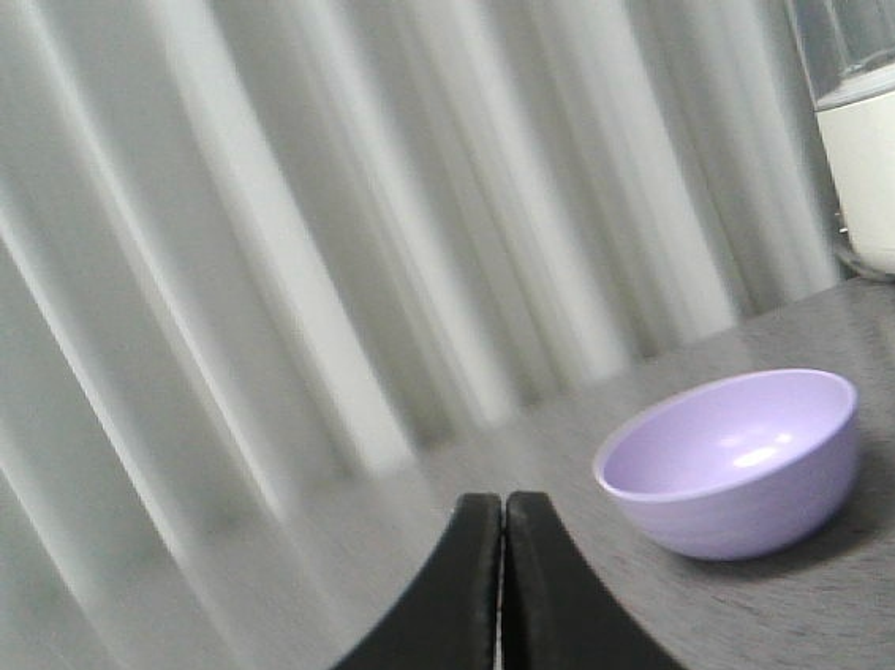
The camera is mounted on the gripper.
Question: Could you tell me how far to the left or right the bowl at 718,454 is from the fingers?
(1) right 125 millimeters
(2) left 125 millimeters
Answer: 1

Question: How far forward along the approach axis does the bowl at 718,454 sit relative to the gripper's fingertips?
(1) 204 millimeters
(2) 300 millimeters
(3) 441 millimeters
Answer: 2

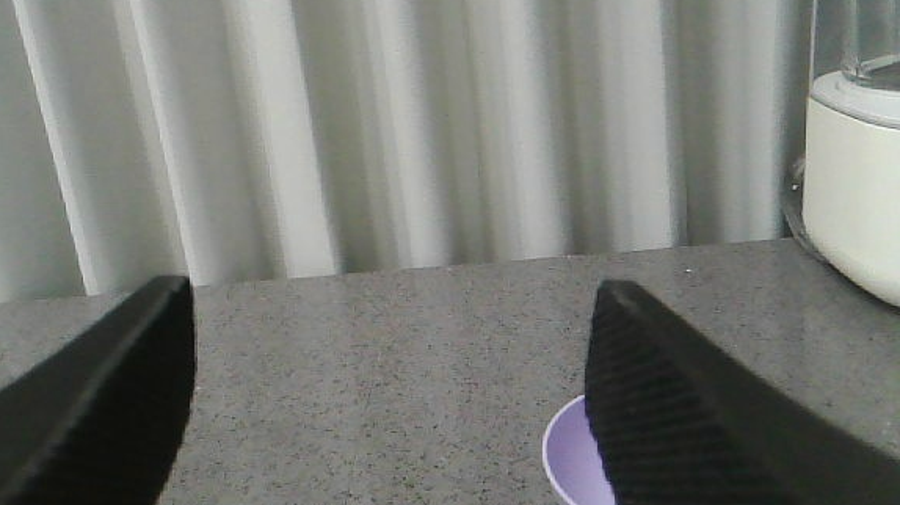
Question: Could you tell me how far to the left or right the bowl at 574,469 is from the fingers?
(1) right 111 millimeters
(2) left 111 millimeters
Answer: 1

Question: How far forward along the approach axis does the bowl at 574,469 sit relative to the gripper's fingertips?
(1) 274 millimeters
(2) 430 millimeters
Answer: 1

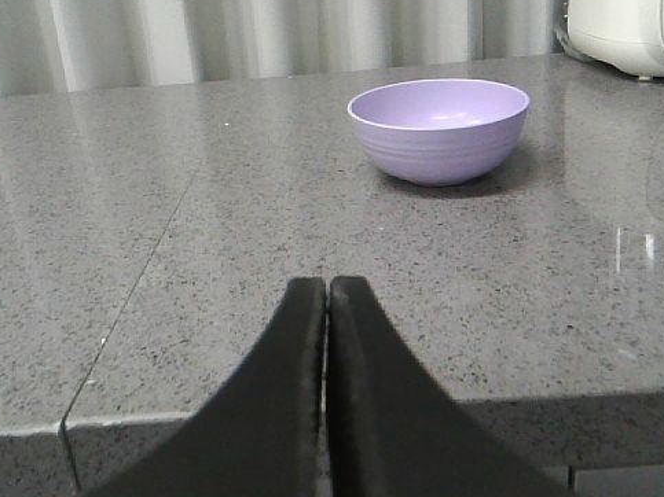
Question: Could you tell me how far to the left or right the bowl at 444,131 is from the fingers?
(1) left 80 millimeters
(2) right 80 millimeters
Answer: 2

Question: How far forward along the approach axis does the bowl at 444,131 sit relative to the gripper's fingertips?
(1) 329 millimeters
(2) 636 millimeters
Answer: 1

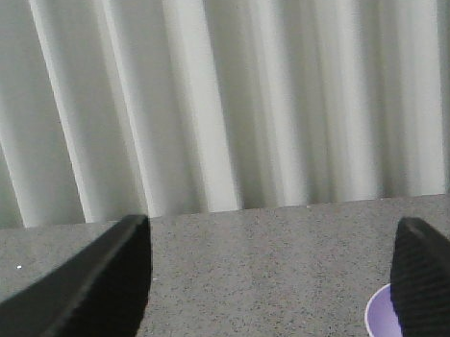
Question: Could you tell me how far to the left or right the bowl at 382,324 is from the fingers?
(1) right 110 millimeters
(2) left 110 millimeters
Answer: 1

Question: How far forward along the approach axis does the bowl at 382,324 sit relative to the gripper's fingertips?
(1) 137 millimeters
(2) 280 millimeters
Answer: 2

